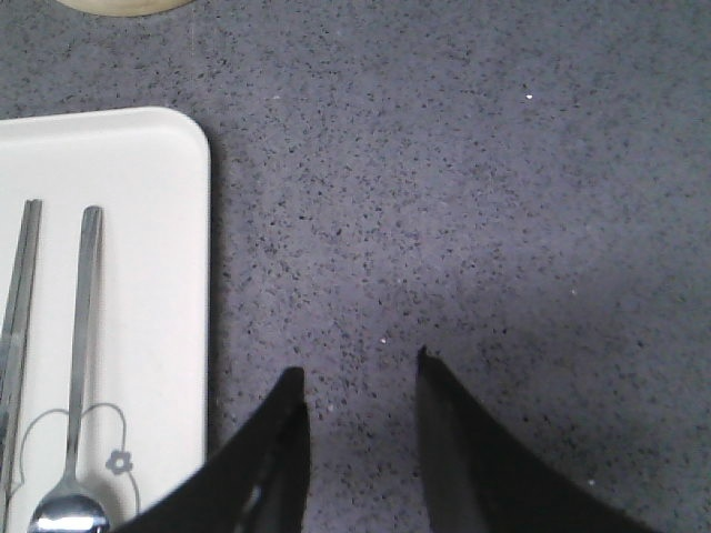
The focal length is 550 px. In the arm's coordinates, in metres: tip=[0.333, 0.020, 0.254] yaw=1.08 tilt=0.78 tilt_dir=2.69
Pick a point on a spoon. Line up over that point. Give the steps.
Spoon: pixel (70, 510)
Where the gripper would land: (378, 455)
Error right in the picture ≈ -0.129 m
Error up in the picture ≈ -0.020 m
Picture right, in the arm's axes = (cos(yaw), sin(yaw)) = (cos(1.08), sin(1.08)) = (0.471, 0.882)
Picture up, in the arm's axes = (-sin(yaw), cos(yaw)) = (-0.882, 0.471)
Move = error right × picture right + error up × picture up = -0.129 × (0.471, 0.882) + (-0.020) × (-0.882, 0.471) = (-0.043, -0.123) m
New position = tip + move = (0.333, 0.020) + (-0.043, -0.123) = (0.290, -0.103) m
Length of the move = √((-0.043)² + (-0.123)²) = 0.130 m
Lined up already (within 0.02 m)? 0.130 ≥ 0.02, so no
